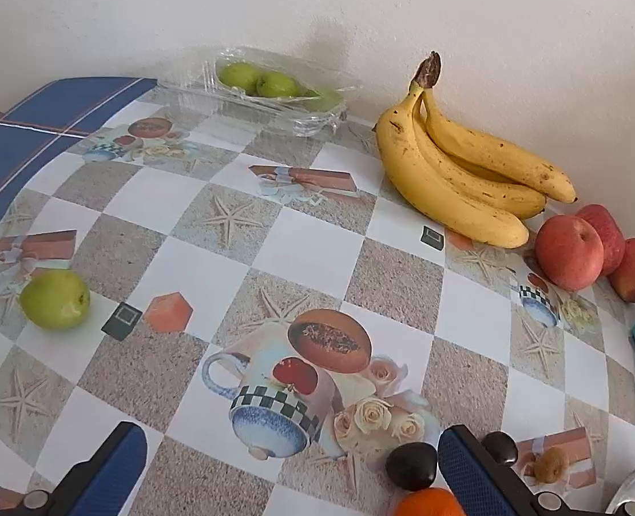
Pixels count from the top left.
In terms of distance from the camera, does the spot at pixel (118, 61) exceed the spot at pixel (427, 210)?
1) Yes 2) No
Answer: 1)
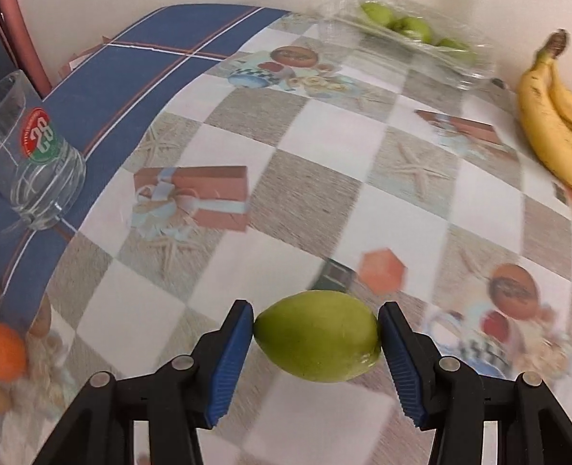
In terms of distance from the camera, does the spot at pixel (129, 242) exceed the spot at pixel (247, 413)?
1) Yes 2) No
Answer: 1)
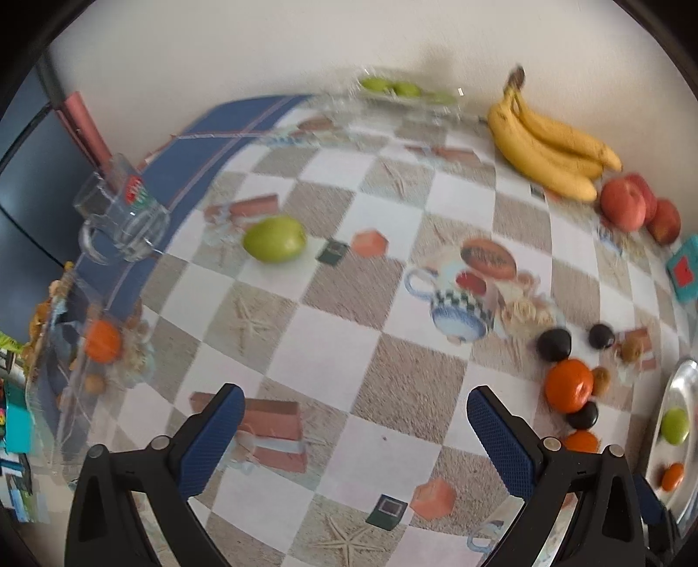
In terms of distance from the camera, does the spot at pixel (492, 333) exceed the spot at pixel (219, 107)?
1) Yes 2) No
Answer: 2)
